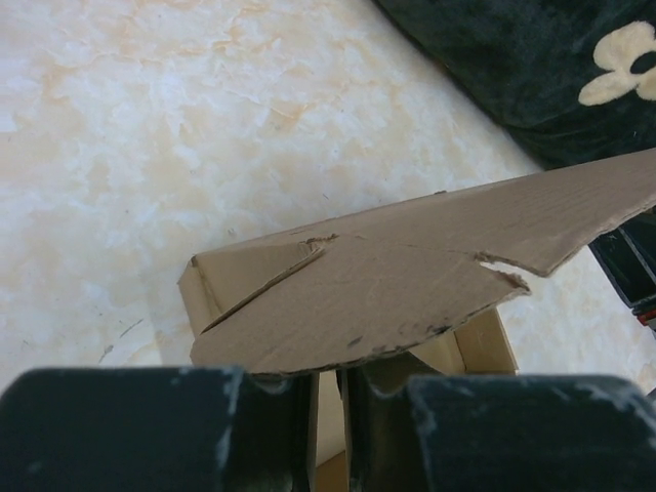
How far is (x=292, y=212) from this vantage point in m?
0.379

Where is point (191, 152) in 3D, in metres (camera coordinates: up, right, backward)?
(0.082, -0.124, -0.347)

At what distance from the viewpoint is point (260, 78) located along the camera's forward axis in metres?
0.403

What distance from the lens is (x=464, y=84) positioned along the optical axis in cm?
53.0

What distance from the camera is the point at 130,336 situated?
0.288m

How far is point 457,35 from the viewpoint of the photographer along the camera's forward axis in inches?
17.83

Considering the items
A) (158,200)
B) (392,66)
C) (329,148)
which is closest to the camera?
(158,200)

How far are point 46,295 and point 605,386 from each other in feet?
1.061

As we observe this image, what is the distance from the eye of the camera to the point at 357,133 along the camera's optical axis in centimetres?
44.4

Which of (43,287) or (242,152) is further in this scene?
(242,152)

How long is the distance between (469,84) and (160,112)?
0.382 metres

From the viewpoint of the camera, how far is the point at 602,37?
1.331ft

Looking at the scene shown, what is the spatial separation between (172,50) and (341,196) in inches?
8.18

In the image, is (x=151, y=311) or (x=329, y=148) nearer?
(x=151, y=311)

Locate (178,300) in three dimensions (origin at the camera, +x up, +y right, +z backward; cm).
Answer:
(-4.2, -12.0, -31.1)

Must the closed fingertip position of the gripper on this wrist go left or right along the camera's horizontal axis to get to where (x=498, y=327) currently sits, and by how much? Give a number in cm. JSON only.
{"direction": "right", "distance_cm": 15.8}

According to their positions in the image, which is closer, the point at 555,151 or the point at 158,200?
the point at 158,200

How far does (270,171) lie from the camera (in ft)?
1.246

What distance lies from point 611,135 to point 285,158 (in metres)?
0.390

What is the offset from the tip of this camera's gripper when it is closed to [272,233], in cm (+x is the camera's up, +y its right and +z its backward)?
(3.1, -5.6, -21.3)

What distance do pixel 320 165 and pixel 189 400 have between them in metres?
0.389

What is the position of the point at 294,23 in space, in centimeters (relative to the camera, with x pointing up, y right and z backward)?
(25.0, -4.3, -44.4)

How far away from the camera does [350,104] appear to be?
451mm

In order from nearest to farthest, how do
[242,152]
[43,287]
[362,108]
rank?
1. [43,287]
2. [242,152]
3. [362,108]

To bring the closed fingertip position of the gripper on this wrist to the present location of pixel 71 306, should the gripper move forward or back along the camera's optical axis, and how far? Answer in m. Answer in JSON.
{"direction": "forward", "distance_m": 0.127}

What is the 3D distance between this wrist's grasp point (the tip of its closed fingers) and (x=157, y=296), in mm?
207

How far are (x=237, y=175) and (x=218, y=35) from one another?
5.92 inches
